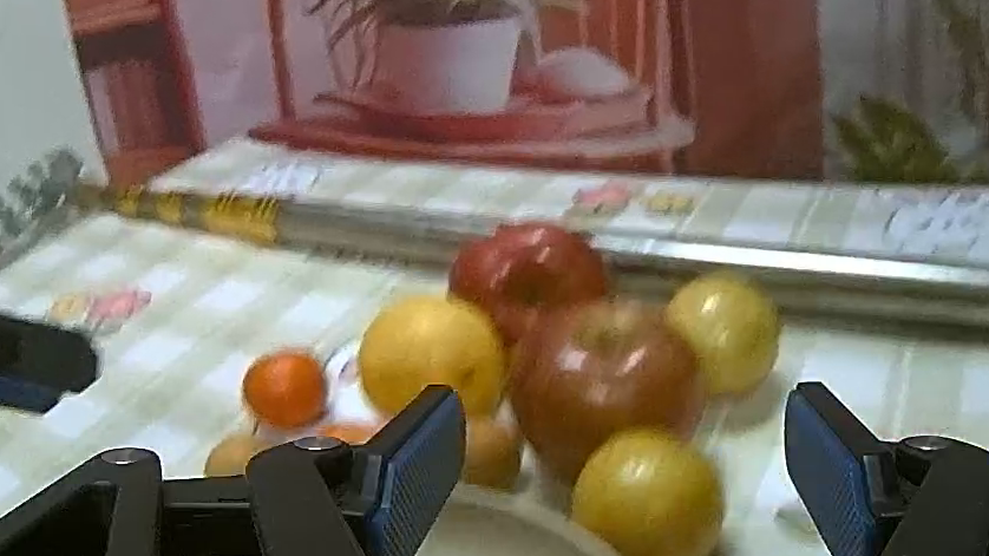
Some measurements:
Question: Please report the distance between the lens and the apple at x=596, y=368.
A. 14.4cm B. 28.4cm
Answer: B. 28.4cm

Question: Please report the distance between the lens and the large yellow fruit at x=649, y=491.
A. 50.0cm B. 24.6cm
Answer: B. 24.6cm

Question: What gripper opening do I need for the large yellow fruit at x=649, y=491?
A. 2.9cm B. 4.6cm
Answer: B. 4.6cm

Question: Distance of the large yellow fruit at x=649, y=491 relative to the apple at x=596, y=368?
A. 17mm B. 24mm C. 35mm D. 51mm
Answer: D. 51mm

